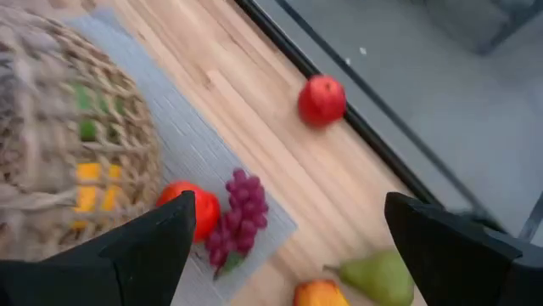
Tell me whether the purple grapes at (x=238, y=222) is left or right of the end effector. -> left
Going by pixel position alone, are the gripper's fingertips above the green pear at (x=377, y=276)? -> yes
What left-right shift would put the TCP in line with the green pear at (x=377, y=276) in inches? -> 4.9 to the right
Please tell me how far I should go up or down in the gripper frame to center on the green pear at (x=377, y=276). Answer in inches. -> 8.1 down
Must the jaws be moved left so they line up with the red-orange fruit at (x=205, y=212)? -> yes
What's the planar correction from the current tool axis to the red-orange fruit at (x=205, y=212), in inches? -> 3.3 to the left, 4.7 down
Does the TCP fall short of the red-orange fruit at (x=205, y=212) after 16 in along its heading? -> no
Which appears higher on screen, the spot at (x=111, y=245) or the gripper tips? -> the gripper tips
